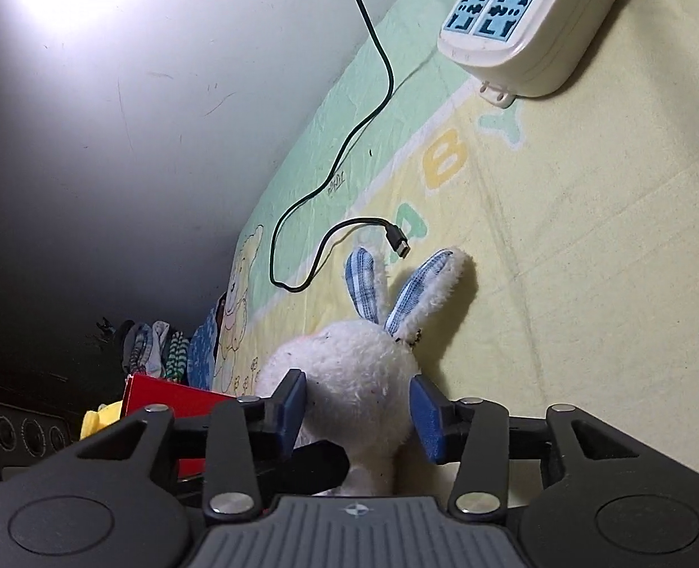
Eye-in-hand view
Need to know if the spot at pixel (63, 216) is further from the camera than the spot at pixel (502, 209). (Y/N)
=> Y
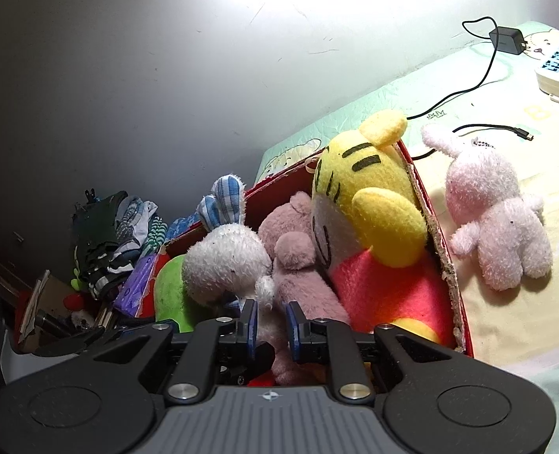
Need to know if the spot at pixel (229, 138) is further from the camera than the spot at pixel (480, 341). (Y/N)
=> Y
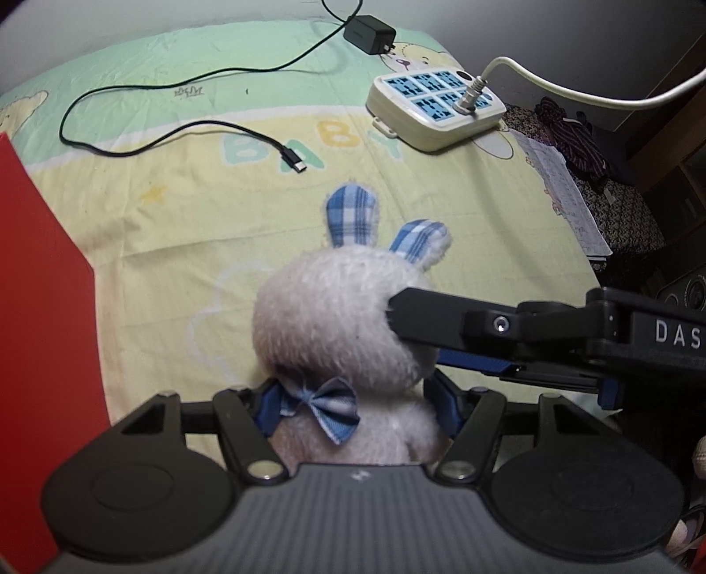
Need to know if the spot at pixel (178, 65) is further from the camera than the spot at pixel (223, 539). (Y/N)
=> Y
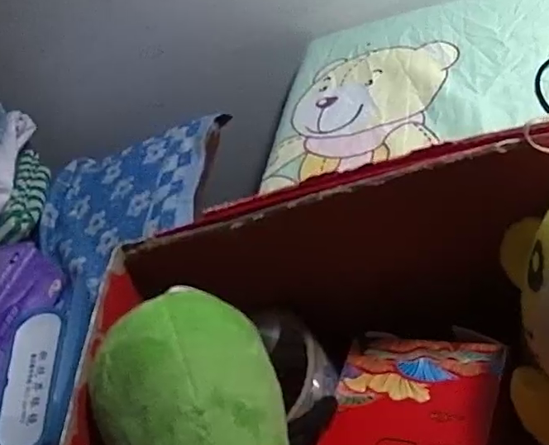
Need to know if the spot at pixel (159, 174) is further from the camera than the spot at pixel (261, 203). (Y/N)
=> Y
